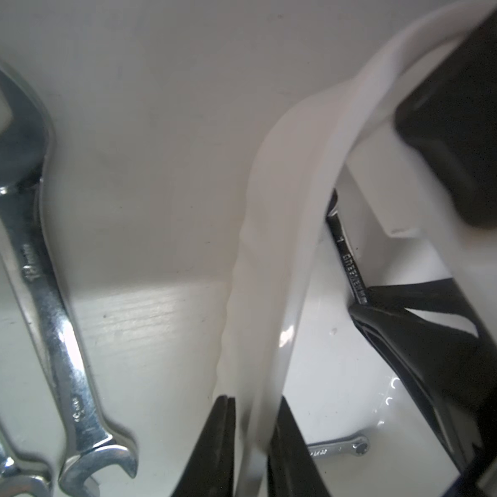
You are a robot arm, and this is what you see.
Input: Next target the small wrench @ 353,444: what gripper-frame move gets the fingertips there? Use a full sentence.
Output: My fingers reach the small wrench @ 353,444 once I move 0.071 metres to the right, 0.119 metres down and 0.057 metres forward.
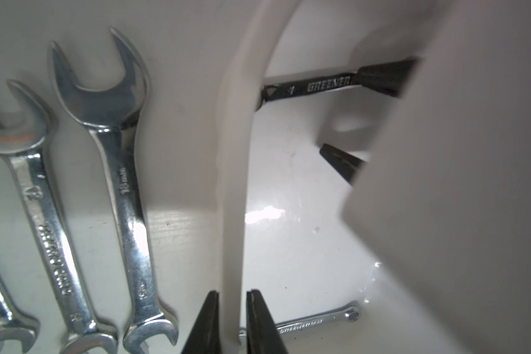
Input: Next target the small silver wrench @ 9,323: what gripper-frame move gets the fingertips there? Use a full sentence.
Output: My fingers reach the small silver wrench @ 9,323 once I move 0.119 metres to the left, 0.027 metres down and 0.006 metres forward.
